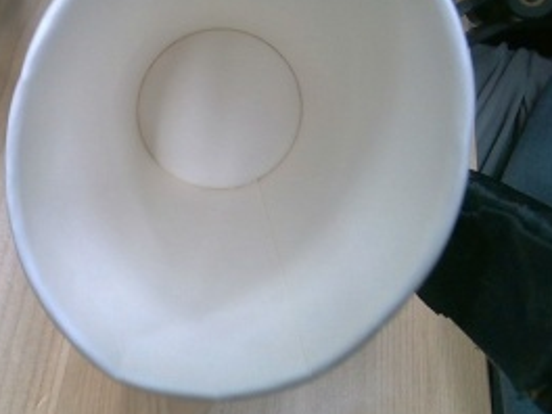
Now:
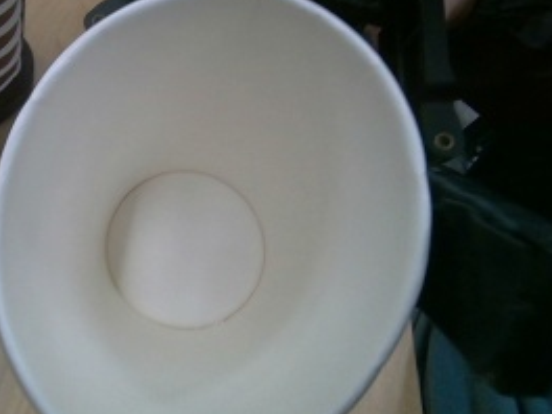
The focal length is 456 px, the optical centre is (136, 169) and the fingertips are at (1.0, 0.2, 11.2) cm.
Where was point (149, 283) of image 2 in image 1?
[184, 147]
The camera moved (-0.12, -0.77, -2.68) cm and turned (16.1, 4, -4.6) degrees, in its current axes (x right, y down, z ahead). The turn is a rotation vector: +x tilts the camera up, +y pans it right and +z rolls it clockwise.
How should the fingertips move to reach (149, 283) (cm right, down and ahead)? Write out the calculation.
In image 1: (184, 147)
Lens distortion: small
Without the rotation = (184, 147) rotated by (-16.1, -4, 4.6) degrees = (149, 280)
Parallax in y = 280 - 283 = -3 px, too small to triangulate
Depth by eye ≈ 11.8 cm
Right of the camera = (x - centre x) * depth / focal length = (149 - 136) * 11.8 / 456 = 0.3 cm
Down from the camera = (y - centre y) * depth / focal length = (283 - 169) * 11.8 / 456 = 3.0 cm
Offset = (right, down, depth) - fingertips = (0.3, 3.0, 11.8) - (1.0, 0.2, 11.2) = (-0.7, 2.8, 0.6) cm
Would the fingertips close on that exact spot? no
